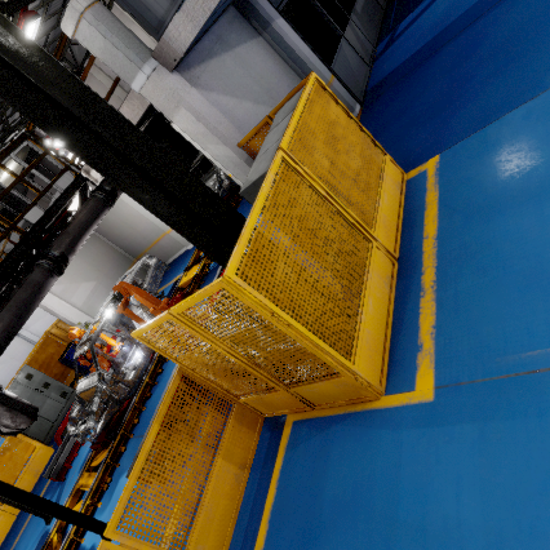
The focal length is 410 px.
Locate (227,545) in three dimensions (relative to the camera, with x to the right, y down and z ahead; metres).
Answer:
(-0.57, 3.21, 4.79)

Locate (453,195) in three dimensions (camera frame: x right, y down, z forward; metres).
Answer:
(2.38, -1.06, 5.70)

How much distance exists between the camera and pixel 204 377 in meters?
5.33

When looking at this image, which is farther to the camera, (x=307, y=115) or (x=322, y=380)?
(x=307, y=115)

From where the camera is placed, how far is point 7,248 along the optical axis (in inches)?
572

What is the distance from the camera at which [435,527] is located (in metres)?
3.31

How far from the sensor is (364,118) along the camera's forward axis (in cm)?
999

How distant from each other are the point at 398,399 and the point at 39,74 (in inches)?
177

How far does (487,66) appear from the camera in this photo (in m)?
7.13

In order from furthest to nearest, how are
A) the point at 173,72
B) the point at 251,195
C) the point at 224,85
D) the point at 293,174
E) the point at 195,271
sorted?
the point at 195,271 → the point at 224,85 → the point at 173,72 → the point at 251,195 → the point at 293,174

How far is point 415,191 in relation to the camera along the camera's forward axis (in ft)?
21.2

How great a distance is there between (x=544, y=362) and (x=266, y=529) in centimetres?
330

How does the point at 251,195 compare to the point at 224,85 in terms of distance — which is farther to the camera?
the point at 224,85

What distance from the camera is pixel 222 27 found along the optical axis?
8611mm

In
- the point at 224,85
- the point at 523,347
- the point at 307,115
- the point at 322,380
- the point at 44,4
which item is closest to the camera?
the point at 523,347

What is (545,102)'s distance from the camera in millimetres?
5472

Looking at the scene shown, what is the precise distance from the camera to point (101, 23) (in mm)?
6225

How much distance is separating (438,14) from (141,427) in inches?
473

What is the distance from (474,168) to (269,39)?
6205 millimetres

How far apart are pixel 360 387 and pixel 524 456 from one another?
158 cm

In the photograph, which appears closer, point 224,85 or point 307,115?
point 307,115

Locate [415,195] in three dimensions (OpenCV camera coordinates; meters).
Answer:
(2.10, -1.19, 6.40)

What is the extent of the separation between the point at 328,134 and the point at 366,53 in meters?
7.98
